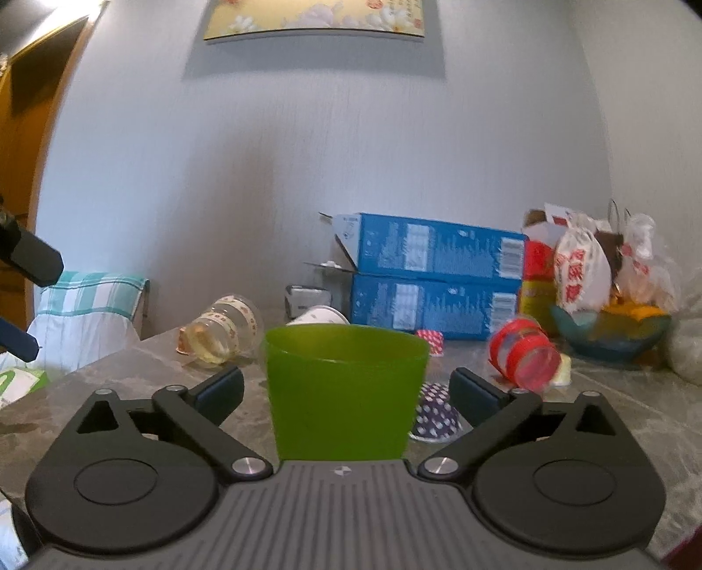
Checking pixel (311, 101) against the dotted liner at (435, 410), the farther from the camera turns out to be pixel (311, 101).
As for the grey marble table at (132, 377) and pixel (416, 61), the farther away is pixel (416, 61).
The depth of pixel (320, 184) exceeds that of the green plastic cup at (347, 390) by 684 millimetres.
